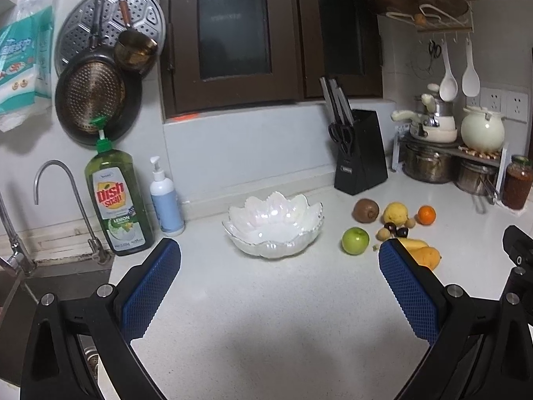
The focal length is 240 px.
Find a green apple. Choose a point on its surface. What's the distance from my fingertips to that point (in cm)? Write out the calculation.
Where the fingertips would meet: at (278, 234), depth ≈ 13.1 cm
Green apple: at (355, 240), depth ≈ 40.2 cm
Forward = object depth − fingertip depth = 40.2 − 13.1 = 27.1 cm
Right of the fingertips ≈ 13.6 cm
Down from the fingertips ≈ 8.8 cm
Straight-line distance = √(forward² + right² + down²) = √(27.1² + 13.6² + 8.8²) = 31.6 cm
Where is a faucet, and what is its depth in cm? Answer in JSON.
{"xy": [101, 256], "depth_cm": 40.9}
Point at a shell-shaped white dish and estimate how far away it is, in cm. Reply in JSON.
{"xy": [274, 227], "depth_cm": 51.7}
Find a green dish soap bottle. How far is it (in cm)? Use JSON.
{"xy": [109, 173], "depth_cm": 37.9}
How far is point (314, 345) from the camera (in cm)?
24.5
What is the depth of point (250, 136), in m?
0.605
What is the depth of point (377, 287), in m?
0.329
